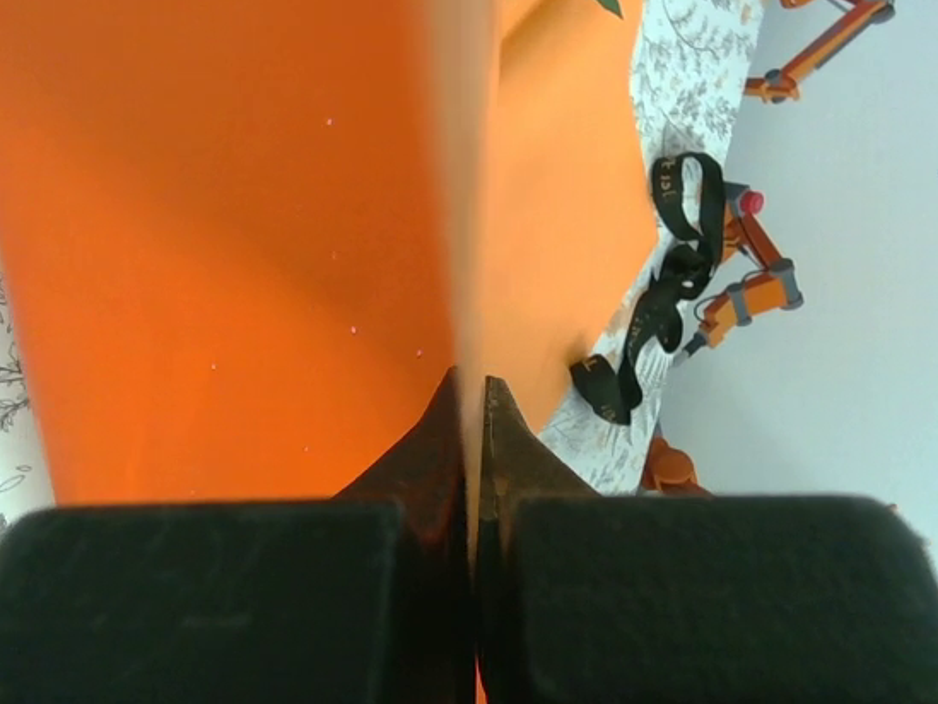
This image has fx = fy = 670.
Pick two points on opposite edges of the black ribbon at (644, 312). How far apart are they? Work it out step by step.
True size ≈ 25.0 cm
Edge pixels: (602, 418), (709, 155)
Apparent size = √((709 − 602)² + (418 − 155)²) = 284 px
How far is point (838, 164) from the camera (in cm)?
67.5
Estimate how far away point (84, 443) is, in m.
0.238
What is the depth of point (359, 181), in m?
0.288
